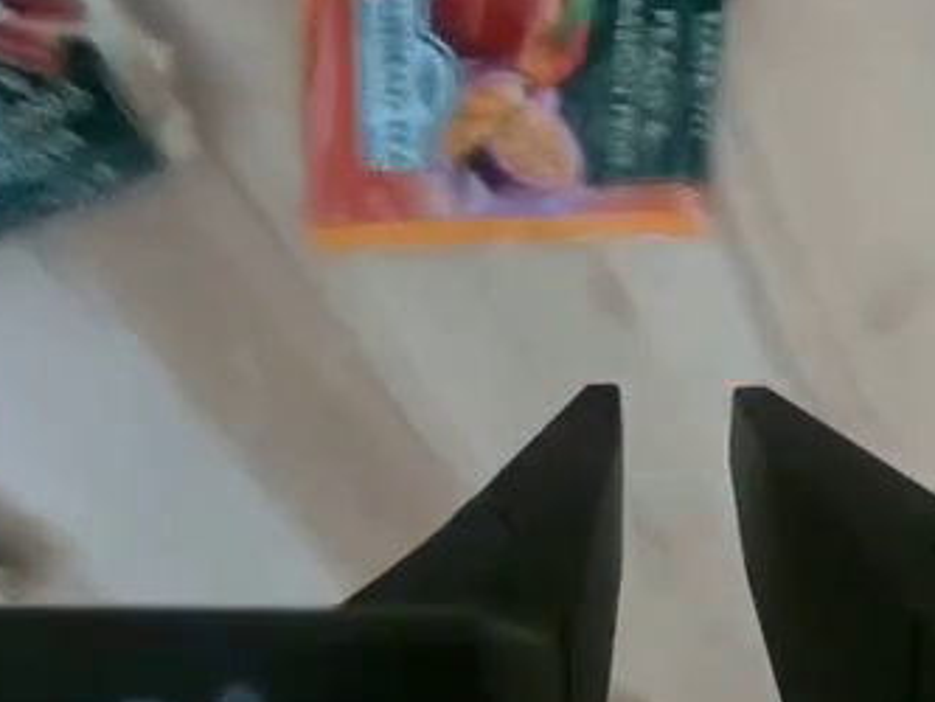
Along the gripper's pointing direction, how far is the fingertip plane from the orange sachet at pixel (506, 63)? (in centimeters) 7 cm
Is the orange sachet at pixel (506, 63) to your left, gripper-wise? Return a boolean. true
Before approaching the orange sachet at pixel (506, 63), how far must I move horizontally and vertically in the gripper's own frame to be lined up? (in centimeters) 3 cm left; 3 cm up
